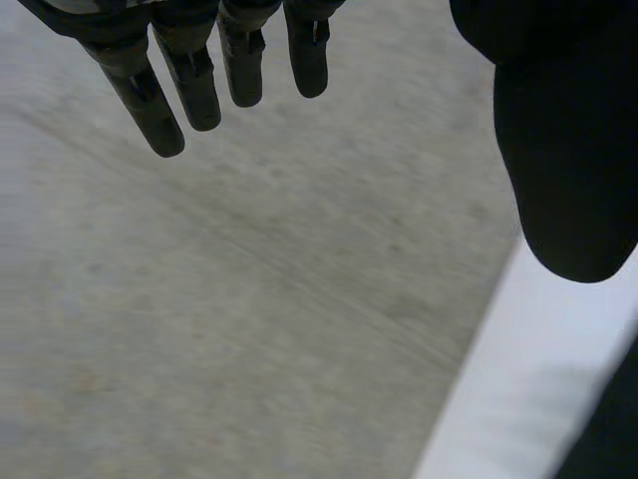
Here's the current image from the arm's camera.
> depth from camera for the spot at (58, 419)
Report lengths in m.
~0.463 meters
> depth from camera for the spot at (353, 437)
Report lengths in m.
~0.481 meters
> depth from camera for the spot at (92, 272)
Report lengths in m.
~0.512 meters
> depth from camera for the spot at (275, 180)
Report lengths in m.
~0.564 meters
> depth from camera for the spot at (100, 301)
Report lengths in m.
~0.503 meters
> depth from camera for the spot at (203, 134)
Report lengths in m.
~0.576 meters
